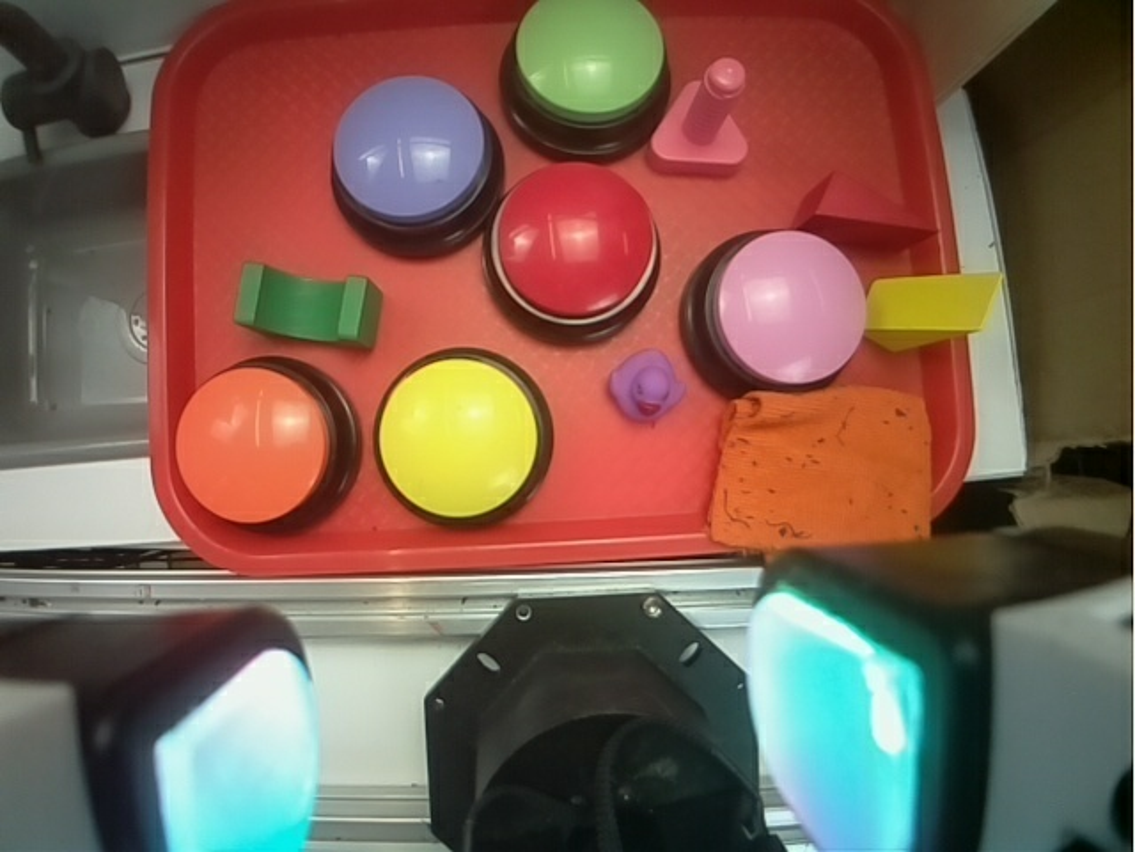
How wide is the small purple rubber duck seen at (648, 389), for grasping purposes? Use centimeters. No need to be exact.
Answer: 3 cm
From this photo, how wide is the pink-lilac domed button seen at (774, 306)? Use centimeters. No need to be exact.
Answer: 8 cm
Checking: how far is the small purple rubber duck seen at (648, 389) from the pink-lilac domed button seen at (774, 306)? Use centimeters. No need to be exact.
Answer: 7 cm
